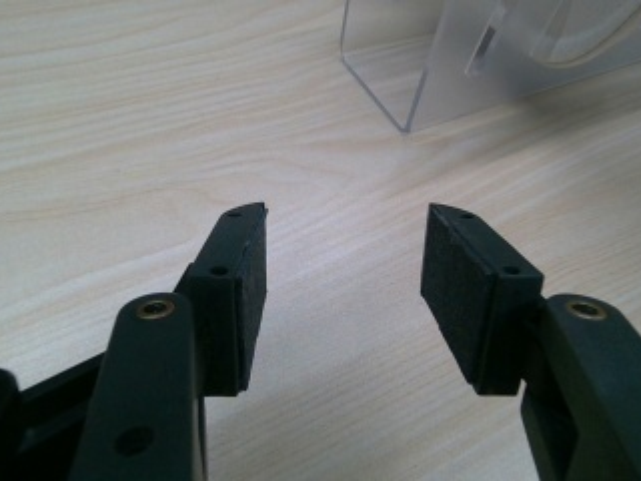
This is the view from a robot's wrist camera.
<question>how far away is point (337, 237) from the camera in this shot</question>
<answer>0.173 m</answer>
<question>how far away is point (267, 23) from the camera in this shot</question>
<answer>0.251 m</answer>
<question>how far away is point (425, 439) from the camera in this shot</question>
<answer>0.134 m</answer>
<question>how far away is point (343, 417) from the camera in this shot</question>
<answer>0.136 m</answer>
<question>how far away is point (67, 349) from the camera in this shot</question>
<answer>0.139 m</answer>
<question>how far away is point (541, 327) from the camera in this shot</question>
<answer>0.074 m</answer>
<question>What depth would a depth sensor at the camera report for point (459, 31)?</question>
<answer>0.170 m</answer>
